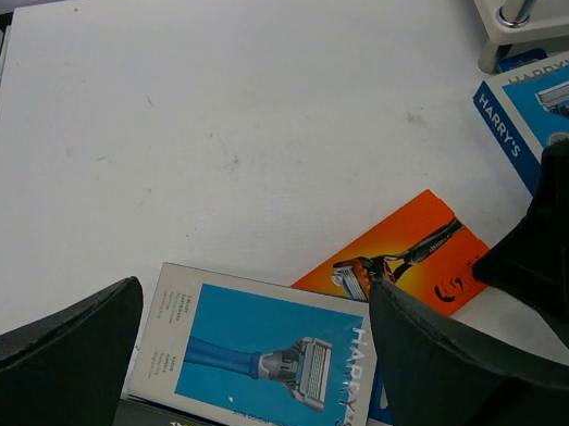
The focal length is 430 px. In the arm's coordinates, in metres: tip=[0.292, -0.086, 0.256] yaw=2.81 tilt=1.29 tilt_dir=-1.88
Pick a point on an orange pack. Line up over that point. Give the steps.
Orange pack: pixel (423, 249)
Going straight down, the gripper lands at: (287, 359)
Gap right in the image ≈ 0.119 m
Gap up in the image ≈ 0.095 m
Image right, in the arm's axes = (cos(yaw), sin(yaw)) = (cos(2.81), sin(2.81)) = (-0.946, 0.326)
Image up, in the arm's axes = (-sin(yaw), cos(yaw)) = (-0.326, -0.946)
Move = gap right * image right + gap up * image up = 0.119 * (-0.946, 0.326) + 0.095 * (-0.326, -0.946) = (-0.144, -0.051) m
Target = tip + move = (0.292, -0.086) + (-0.144, -0.051) = (0.148, -0.137) m
Distance to move = sqrt((-0.144)^2 + (-0.051)^2) = 0.153 m
Lined up to begin with (within 0.02 m)? 0.153 >= 0.02, so no
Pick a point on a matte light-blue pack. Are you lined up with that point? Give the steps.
Matte light-blue pack: pixel (554, 99)
Going straight down, the gripper lands at: (287, 359)
Gap right in the image ≈ 0.258 m
Gap up in the image ≈ 0.240 m
Image right, in the arm's axes = (cos(yaw), sin(yaw)) = (cos(2.81), sin(2.81)) = (-0.946, 0.326)
Image up, in the arm's axes = (-sin(yaw), cos(yaw)) = (-0.326, -0.946)
Move = gap right * image right + gap up * image up = 0.258 * (-0.946, 0.326) + 0.240 * (-0.326, -0.946) = (-0.322, -0.143) m
Target = tip + move = (0.292, -0.086) + (-0.322, -0.143) = (-0.030, -0.229) m
Distance to move = sqrt((-0.322)^2 + (-0.143)^2) = 0.352 m
Lined up (within 0.02 m)? 0.352 >= 0.02, so no
